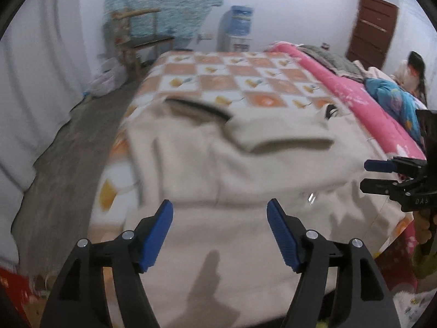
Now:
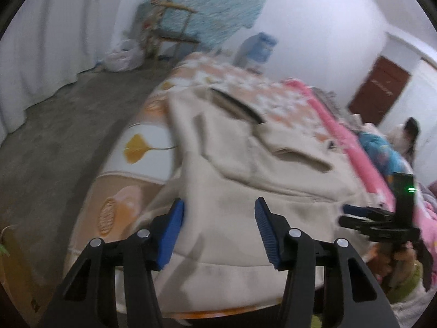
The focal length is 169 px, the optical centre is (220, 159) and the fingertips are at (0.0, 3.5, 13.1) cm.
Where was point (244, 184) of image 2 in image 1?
[212, 207]
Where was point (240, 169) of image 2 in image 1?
[203, 191]
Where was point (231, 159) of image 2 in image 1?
[192, 183]
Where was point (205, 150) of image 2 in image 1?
[163, 180]
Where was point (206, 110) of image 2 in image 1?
[163, 129]
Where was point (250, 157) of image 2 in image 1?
[215, 172]
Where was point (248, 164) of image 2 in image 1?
[213, 181]
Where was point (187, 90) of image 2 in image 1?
[145, 111]
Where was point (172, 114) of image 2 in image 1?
[131, 148]
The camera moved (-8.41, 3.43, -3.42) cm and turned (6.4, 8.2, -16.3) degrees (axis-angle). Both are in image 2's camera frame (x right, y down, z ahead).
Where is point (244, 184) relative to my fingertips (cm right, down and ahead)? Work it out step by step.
Match in image 1: (212, 207)
Lens distortion: small
Without the rotation = (212, 207) rotated by (-6.4, -8.2, 16.3) degrees = (170, 221)
Shift in x = 170 − 244 = -74 px
Pixels from centre = 170 − 220 = -50 px
Depth = (focal length × move right − pixels from centre × move ahead) ÷ shift = (169 × (-8.41) − (-50) × (-3.42)) ÷ (-74) = (-1421.29 − 171) ÷ (-74) = -1592.29 ÷ (-74) = 21.5 cm
Right of the camera = (x − centre x) × depth ÷ focal length = (244 − 220) × 21.5 ÷ 169 = 3.1 cm
Down from the camera = (y − centre y) × depth ÷ focal length = (184 − 159) × 21.5 ÷ 169 = 3.2 cm
Offset = (right, down, depth) − fingertips = (3.1, 3.2, 21.5) − (0.0, 3.5, 13.1) = (3.1, -0.3, 8.4) cm
If I closed now, would that point be between the fingertips? no
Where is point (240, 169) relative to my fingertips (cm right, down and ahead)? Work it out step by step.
Match in image 1: (203, 191)
Lens distortion: small
Without the rotation = (203, 191) rotated by (-6.4, -8.2, 16.3) degrees = (166, 202)
Shift in x = 166 − 240 = -74 px
Pixels from centre = 166 − 220 = -54 px
Depth = (focal length × move right − pixels from centre × move ahead) ÷ shift = (169 × (-8.41) − (-54) × (-3.42)) ÷ (-74) = (-1421.29 − 184.68) ÷ (-74) = -1605.97 ÷ (-74) = 21.7 cm
Right of the camera = (x − centre x) × depth ÷ focal length = (240 − 220) × 21.7 ÷ 169 = 2.6 cm
Down from the camera = (y − centre y) × depth ÷ focal length = (169 − 159) × 21.7 ÷ 169 = 1.3 cm
Offset = (right, down, depth) − fingertips = (2.6, 1.3, 21.7) − (0.0, 3.5, 13.1) = (2.6, -2.2, 8.6) cm
If I closed now, would that point be between the fingertips? no
